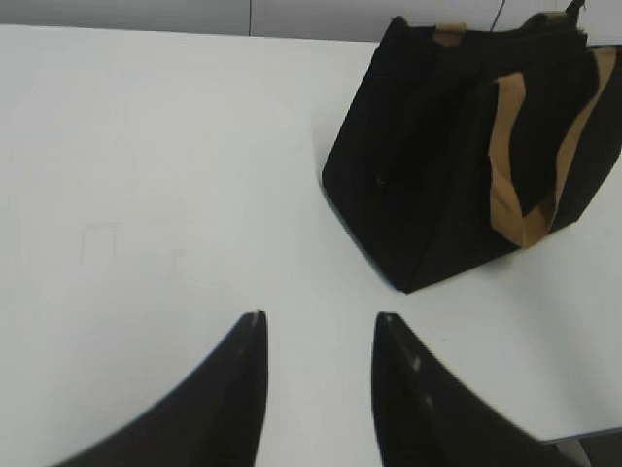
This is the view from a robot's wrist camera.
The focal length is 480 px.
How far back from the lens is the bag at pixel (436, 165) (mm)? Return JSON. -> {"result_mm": 328}
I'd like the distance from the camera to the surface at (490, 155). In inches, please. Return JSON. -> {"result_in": 12.4}
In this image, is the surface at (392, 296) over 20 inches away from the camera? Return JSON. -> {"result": false}
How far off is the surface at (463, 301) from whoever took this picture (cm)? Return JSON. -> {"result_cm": 39.9}
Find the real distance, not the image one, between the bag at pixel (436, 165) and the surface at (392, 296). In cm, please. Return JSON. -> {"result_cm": 12.2}
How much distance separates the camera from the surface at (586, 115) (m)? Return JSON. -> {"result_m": 0.340}
